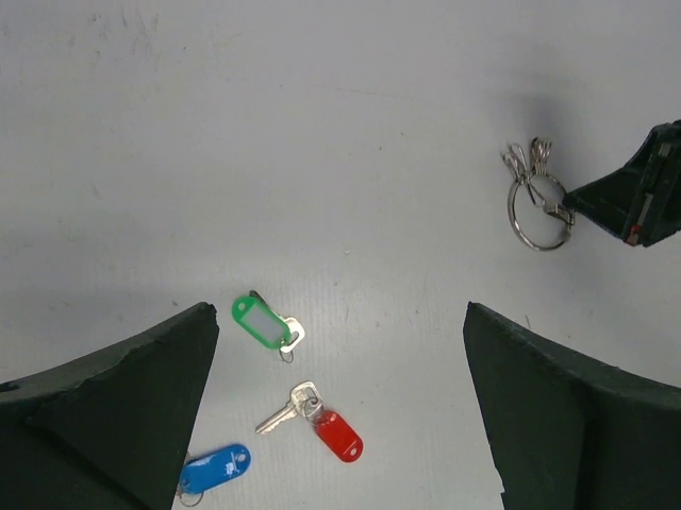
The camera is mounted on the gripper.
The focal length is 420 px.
Operator: teleop check: sideways distance from claw to the green key @ (262, 321)?
Robot: Left by 5.9cm
Operator: Along the tool's pointing axis, how far past the tip is the green key @ (262, 321)?
Robot: About 7.8cm
